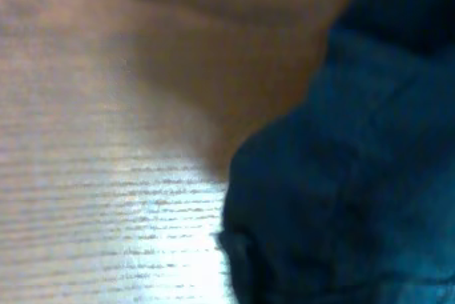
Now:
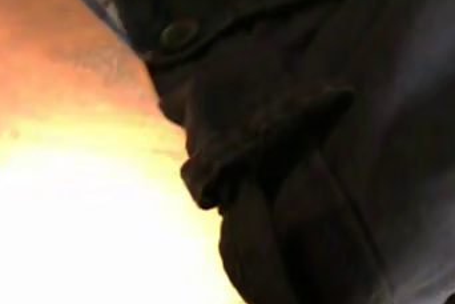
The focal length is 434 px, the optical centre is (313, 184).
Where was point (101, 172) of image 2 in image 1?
out of view
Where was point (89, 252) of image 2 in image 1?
out of view
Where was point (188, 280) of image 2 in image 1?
out of view
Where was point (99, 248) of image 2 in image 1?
out of view
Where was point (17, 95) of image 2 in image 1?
out of view
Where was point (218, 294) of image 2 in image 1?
out of view
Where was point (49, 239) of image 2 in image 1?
out of view
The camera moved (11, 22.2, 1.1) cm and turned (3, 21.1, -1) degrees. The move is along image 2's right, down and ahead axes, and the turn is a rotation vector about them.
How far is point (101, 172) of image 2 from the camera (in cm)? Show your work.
In image 1: out of view, so can't triangulate
Estimated depth ~ 22.4 cm
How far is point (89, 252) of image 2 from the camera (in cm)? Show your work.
In image 1: out of view, so can't triangulate
Estimated depth ~ 23.1 cm
